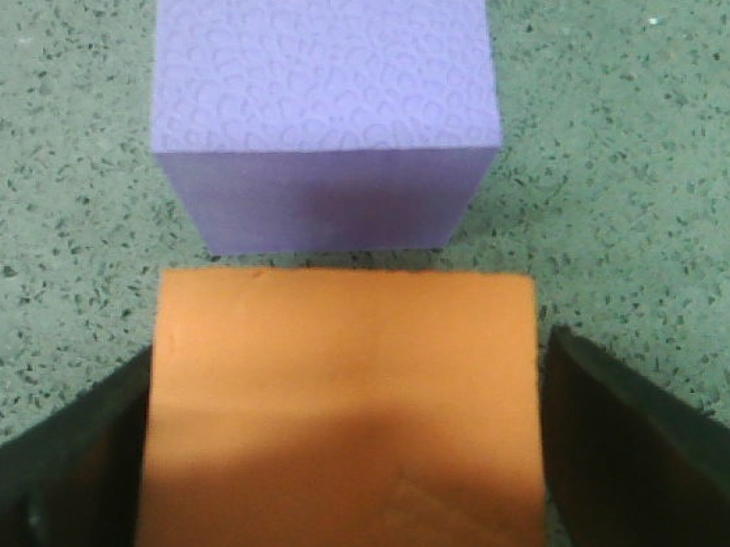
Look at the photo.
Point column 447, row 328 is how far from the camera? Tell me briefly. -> Around 9.6 centimetres.
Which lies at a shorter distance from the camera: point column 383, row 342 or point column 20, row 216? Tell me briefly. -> The nearer one is point column 383, row 342.
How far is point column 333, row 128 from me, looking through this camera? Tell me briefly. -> I'd estimate 10.8 centimetres.
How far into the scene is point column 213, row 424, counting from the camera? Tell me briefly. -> Point column 213, row 424 sits about 9.1 centimetres away.
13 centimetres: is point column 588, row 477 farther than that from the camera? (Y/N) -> N
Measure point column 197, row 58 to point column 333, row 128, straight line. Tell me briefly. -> It's about 2.7 centimetres.
